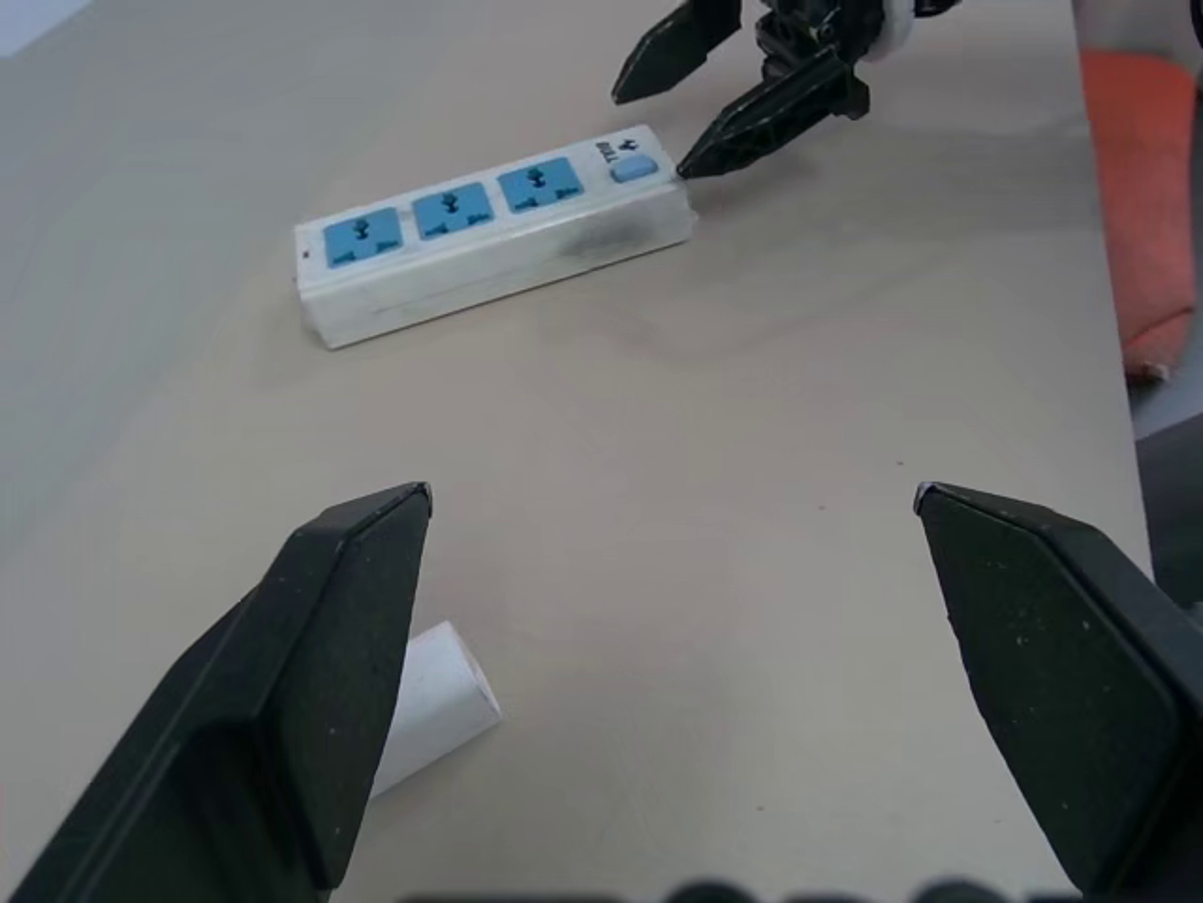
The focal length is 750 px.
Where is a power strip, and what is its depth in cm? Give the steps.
Position in the image: (433, 253)
Edge pixels: (300, 291), (676, 178)
Span in the image = √((676 − 300)² + (291 − 178)²) = 393 px
Physical span ≈ 16.9 cm
Distance = focal length × physical span ÷ span in the image = 750 × 16.9 ÷ 393 = 32.3 cm
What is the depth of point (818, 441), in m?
0.28
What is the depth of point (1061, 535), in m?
0.07
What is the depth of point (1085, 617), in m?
0.07
